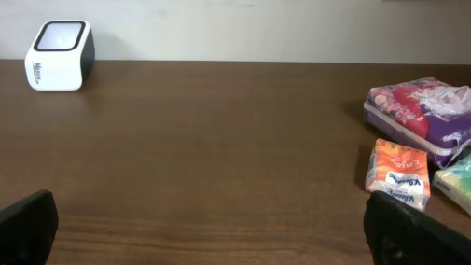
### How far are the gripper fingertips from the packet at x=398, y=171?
around 31.0 cm

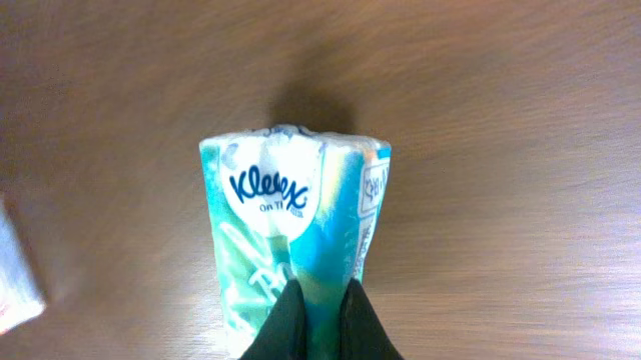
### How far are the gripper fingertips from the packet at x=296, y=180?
around 3.8 cm

